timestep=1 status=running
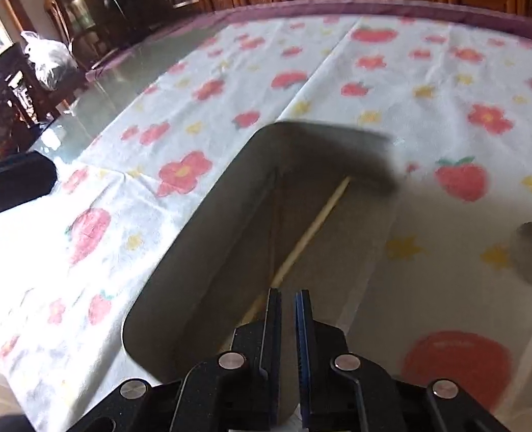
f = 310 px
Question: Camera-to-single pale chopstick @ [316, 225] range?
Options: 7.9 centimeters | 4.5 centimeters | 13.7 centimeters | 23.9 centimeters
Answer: 23.9 centimeters

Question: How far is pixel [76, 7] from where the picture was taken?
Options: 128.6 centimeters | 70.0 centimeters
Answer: 128.6 centimeters

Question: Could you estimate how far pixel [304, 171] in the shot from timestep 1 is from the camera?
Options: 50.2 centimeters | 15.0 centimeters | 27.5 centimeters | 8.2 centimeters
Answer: 27.5 centimeters

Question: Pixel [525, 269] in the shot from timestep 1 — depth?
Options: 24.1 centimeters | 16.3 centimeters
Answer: 16.3 centimeters

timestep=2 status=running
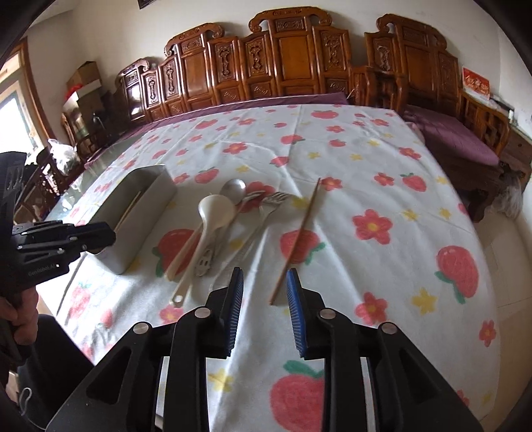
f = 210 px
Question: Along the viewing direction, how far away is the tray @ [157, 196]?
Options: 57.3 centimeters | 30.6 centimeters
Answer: 30.6 centimeters

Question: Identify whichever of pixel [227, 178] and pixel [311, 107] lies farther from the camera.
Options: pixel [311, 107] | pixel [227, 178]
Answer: pixel [311, 107]

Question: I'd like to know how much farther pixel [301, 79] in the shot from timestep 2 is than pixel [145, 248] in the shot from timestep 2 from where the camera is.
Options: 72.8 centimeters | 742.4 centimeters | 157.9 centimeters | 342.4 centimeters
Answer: 72.8 centimeters

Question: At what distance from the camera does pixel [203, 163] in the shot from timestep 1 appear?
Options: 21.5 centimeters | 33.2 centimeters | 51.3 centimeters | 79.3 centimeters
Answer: 33.2 centimeters

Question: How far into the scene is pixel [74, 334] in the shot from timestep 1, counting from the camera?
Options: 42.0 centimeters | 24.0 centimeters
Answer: 24.0 centimeters

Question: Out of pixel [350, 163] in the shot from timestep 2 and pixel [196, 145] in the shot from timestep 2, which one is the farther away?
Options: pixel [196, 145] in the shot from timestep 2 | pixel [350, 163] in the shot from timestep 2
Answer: pixel [196, 145] in the shot from timestep 2

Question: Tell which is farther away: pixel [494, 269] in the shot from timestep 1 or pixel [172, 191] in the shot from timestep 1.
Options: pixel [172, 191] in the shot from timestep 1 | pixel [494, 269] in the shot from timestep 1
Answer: pixel [172, 191] in the shot from timestep 1

